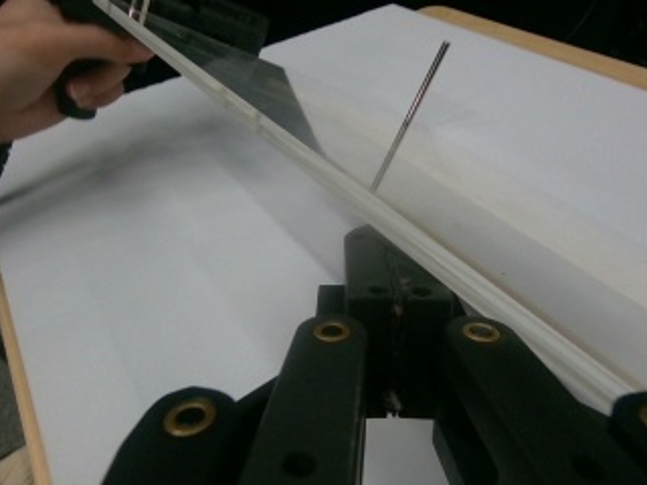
### At what distance from the camera does the spot at pixel (158, 199) appear?
Roughly 12.8 inches from the viewpoint.

### I'd like to know the distance between the spot at pixel (132, 318) and the spot at pixel (464, 146).
10.4 inches

### Estimate the true distance between the spot at pixel (199, 253) and the spot at pixel (158, 199).
About 2.8 inches, straight-line.

### camera distance: the spot at pixel (77, 63) less than the spot at pixel (464, 146)?
yes

